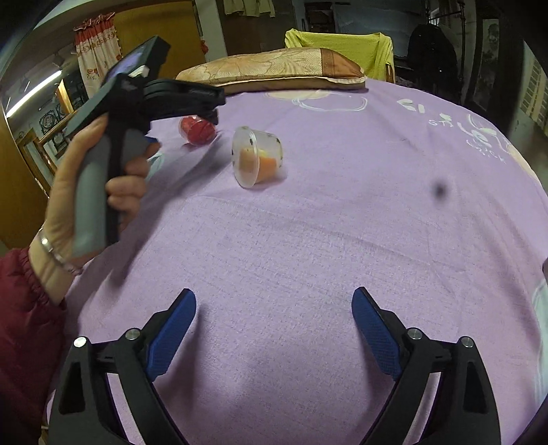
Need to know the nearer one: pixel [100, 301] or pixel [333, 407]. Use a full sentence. Of pixel [100, 301] and pixel [333, 407], the lower depth value goes to pixel [333, 407].
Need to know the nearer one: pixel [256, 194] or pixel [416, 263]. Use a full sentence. Of pixel [256, 194] and pixel [416, 263], the lower depth value goes to pixel [416, 263].
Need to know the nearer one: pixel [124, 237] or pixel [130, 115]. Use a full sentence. Of pixel [124, 237] and pixel [130, 115], the lower depth value goes to pixel [130, 115].
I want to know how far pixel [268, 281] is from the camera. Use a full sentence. In camera coordinates, pixel [268, 281] has a depth of 0.127 meters.
